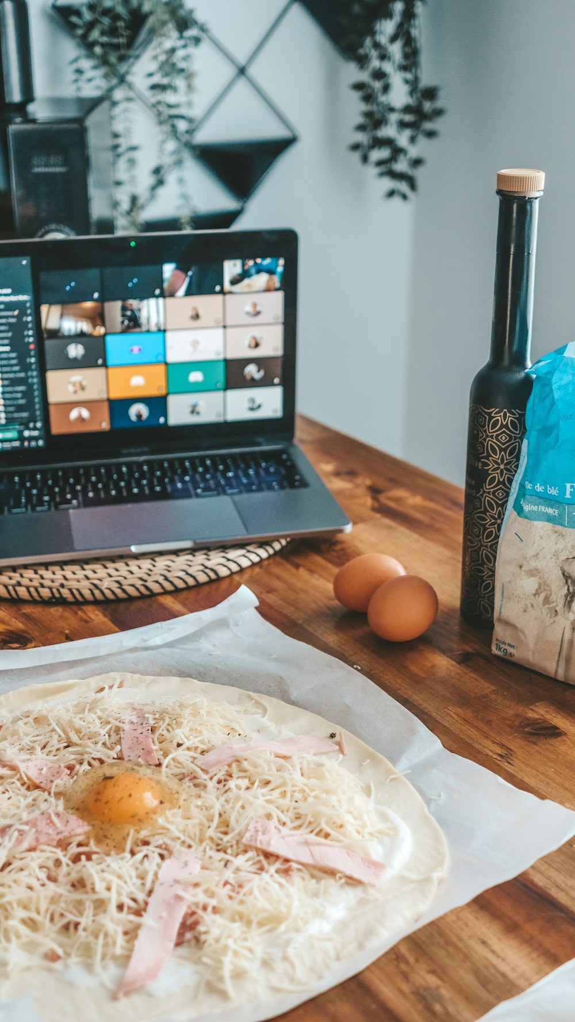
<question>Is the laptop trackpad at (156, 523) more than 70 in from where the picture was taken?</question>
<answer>no</answer>
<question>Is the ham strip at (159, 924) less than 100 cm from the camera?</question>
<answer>yes</answer>
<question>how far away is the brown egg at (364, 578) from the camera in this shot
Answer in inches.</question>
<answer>It's 40.4 in away.</answer>
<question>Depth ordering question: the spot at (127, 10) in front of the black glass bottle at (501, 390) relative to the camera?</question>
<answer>no</answer>
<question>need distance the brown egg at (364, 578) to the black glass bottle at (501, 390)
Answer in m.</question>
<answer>It comes to 0.174 m.</answer>
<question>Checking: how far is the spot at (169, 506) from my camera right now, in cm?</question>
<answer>It's 113.6 cm away.</answer>
